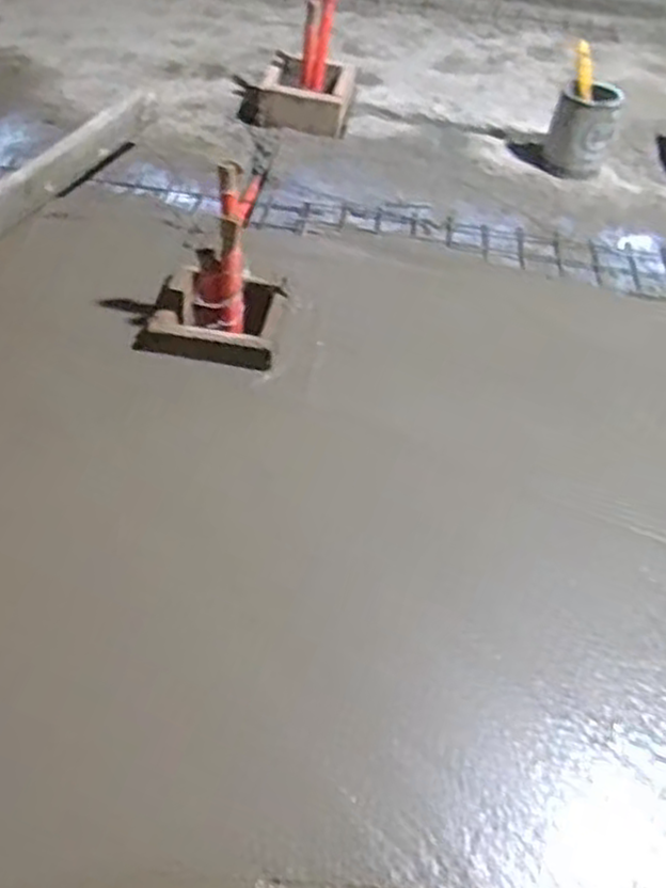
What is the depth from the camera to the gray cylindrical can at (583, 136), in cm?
133.0
